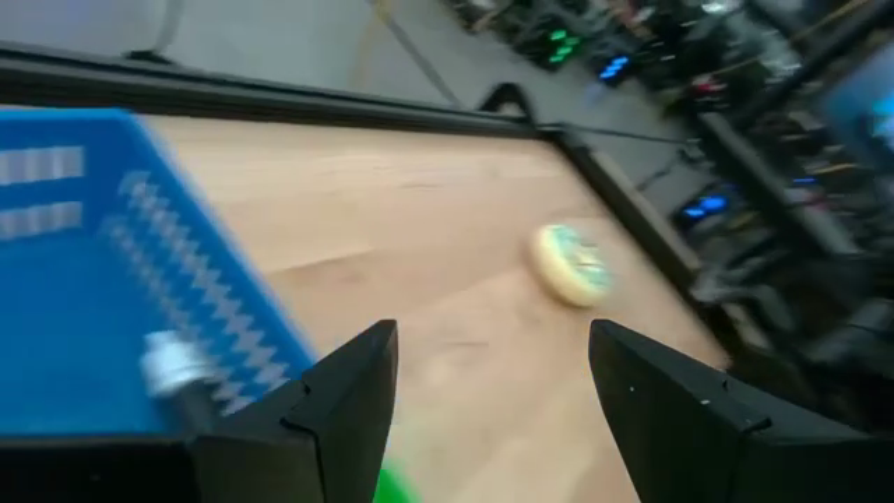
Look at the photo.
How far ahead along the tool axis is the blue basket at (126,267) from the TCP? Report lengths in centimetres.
Approximately 7.8 centimetres
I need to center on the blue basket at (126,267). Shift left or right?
Left
